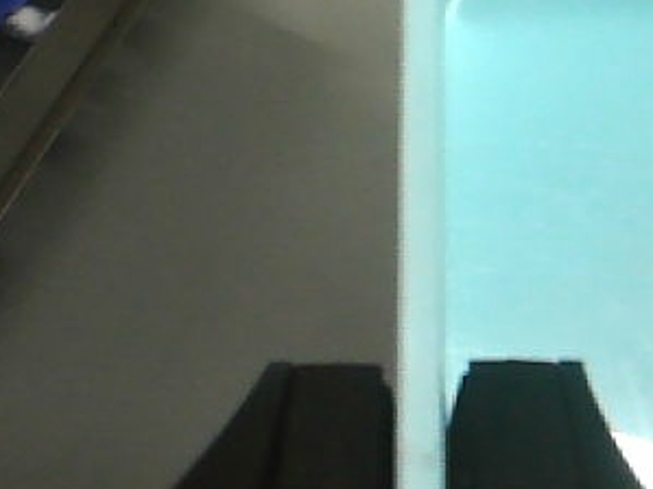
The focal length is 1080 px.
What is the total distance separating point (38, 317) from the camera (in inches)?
41.63

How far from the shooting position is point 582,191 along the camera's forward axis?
22.4cm

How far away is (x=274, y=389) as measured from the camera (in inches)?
4.22

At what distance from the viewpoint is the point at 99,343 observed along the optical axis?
106.0cm

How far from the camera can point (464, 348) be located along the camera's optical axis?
23.1cm

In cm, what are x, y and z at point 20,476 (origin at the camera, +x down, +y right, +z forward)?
(20.8, -27.5, 103.7)

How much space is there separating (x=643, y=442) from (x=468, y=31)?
10.0 centimetres

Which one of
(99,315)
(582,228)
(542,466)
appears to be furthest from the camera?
(99,315)

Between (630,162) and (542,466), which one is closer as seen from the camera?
(542,466)

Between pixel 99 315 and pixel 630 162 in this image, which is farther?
pixel 99 315

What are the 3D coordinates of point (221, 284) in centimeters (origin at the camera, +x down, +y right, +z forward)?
(3.8, -10.0, 105.8)

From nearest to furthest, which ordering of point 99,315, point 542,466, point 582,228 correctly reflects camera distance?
point 542,466, point 582,228, point 99,315

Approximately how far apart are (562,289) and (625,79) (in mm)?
51

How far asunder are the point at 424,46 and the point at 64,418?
38.17 inches

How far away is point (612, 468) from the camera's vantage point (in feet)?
0.31

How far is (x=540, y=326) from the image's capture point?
0.21 metres

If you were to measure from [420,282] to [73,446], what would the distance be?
97.3 cm

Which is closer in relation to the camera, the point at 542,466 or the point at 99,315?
the point at 542,466

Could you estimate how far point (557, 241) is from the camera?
22.1cm

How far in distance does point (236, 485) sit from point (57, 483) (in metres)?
0.99

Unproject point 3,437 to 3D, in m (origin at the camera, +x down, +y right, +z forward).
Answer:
(0.173, -0.292, 1.040)

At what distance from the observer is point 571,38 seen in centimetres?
23.8
